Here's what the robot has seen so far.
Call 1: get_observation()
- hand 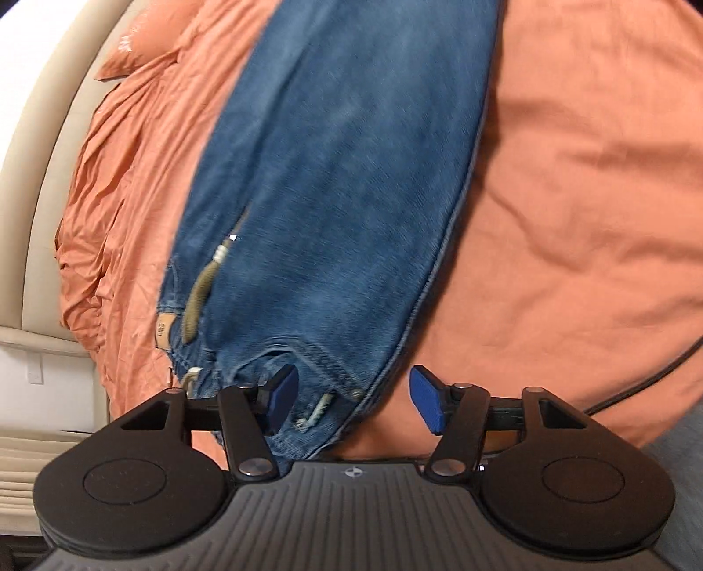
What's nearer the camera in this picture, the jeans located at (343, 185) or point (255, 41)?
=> The jeans located at (343, 185) is in front.
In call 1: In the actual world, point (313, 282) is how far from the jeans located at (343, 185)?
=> Approximately 0.062 meters.
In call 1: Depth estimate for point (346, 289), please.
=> Looks like 0.178 meters.
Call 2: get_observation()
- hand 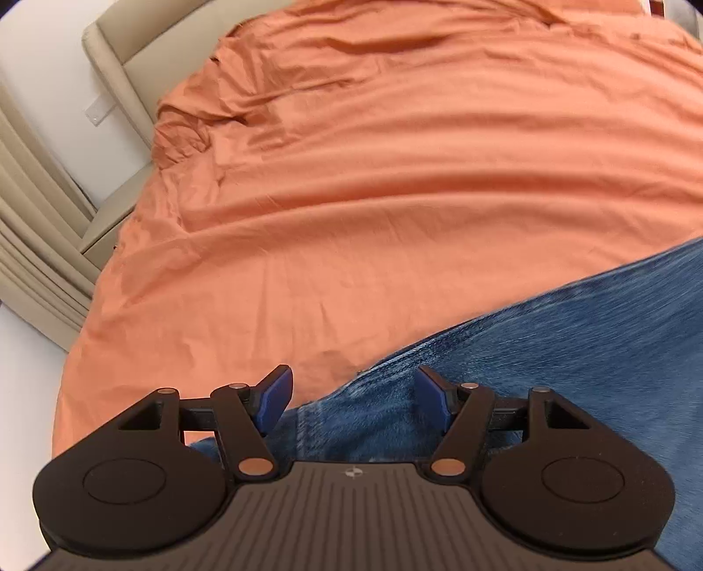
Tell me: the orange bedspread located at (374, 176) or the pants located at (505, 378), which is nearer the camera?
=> The pants, by the look of it.
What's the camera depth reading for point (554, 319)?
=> 0.159 meters, roughly.
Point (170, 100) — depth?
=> It's roughly 0.626 meters from the lens.
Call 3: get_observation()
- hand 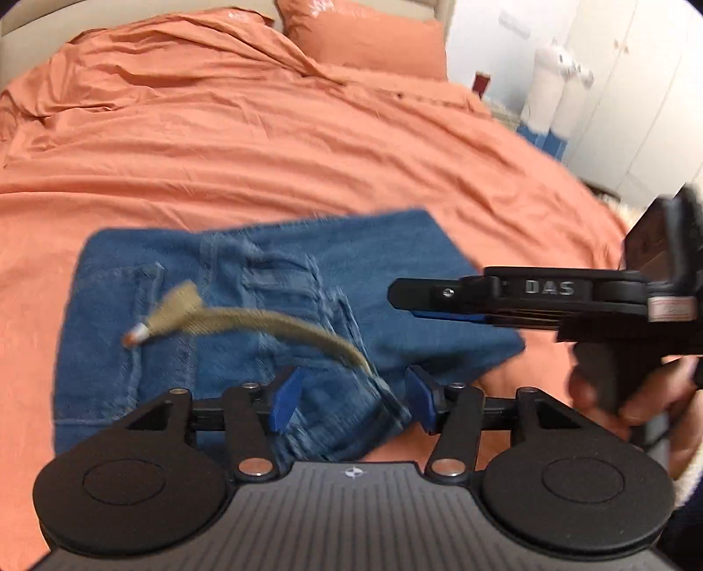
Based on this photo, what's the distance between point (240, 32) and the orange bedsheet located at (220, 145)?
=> Just about 0.507 meters.
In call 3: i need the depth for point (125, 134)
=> It's roughly 0.419 meters from the lens.
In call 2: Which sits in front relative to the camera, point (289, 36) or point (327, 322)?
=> Point (327, 322) is nearer the lens.
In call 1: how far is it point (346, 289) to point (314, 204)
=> 0.061 meters
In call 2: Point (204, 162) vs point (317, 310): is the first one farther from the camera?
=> yes
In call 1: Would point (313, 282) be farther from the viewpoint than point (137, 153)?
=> no
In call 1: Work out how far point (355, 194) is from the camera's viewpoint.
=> Looks like 0.186 meters.
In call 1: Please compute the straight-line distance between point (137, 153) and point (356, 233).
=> Roughly 0.881 meters.
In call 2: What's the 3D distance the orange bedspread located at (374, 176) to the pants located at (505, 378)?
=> Around 0.196 meters.
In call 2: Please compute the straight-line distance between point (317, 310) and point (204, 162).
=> roughly 0.430 meters
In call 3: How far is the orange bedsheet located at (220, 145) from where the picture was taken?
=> The orange bedsheet located at (220, 145) sits about 0.416 meters away.
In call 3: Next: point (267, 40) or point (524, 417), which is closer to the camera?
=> Looks like point (524, 417).
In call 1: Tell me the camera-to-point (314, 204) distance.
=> The depth is 0.199 meters.
